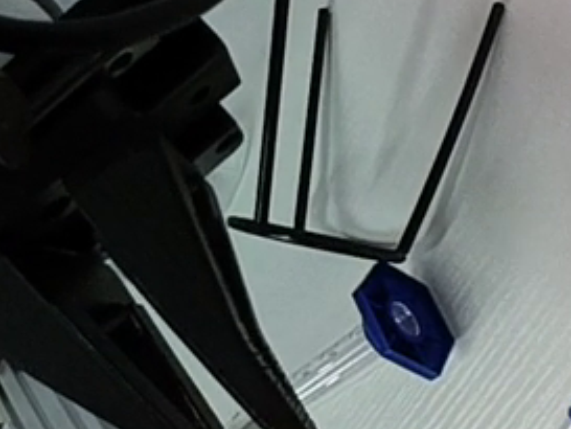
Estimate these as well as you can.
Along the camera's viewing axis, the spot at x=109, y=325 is 0.143 m out.
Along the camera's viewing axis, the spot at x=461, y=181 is 0.325 m out.
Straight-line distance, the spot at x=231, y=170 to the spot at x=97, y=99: 0.278 m.
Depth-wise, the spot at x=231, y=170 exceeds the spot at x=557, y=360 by 0.130 m.
